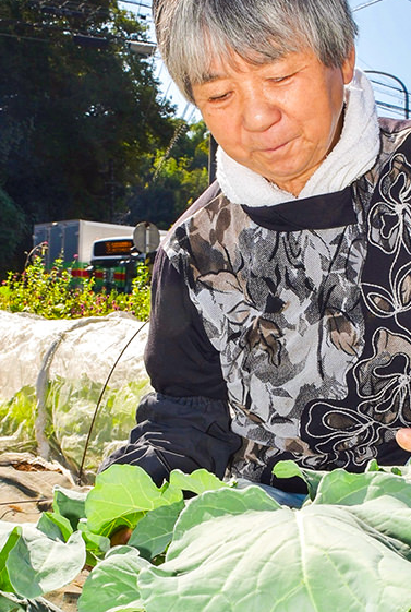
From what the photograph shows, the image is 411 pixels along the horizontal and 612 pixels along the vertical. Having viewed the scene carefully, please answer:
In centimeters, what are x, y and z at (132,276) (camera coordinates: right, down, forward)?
(-145, -57, 1749)

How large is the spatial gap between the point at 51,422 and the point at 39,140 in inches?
1111

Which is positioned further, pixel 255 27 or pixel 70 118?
pixel 70 118

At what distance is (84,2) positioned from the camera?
33.4 meters

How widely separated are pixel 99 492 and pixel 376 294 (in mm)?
812

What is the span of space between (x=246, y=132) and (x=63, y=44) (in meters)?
33.0

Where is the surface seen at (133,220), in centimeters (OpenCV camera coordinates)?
(-306, -360, 3775)

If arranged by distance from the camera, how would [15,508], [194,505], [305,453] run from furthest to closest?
[15,508] → [305,453] → [194,505]

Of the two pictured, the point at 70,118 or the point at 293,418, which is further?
the point at 70,118

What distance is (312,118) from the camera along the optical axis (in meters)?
1.53

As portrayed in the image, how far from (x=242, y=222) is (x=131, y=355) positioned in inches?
106

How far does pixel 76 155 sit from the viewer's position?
32.7 m

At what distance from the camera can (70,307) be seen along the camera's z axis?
8.63 meters

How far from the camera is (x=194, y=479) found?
1090mm

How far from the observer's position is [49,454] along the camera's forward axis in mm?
4747

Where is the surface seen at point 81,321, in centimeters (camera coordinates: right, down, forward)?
(-73, 9, 511)

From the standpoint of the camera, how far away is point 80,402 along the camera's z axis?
4593 mm

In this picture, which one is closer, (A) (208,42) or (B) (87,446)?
(A) (208,42)

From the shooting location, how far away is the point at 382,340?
1.75 m

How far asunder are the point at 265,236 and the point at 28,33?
3171 cm

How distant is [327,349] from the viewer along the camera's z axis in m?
1.79

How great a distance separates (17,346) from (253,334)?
144 inches

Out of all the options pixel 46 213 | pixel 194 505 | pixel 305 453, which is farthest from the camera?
pixel 46 213
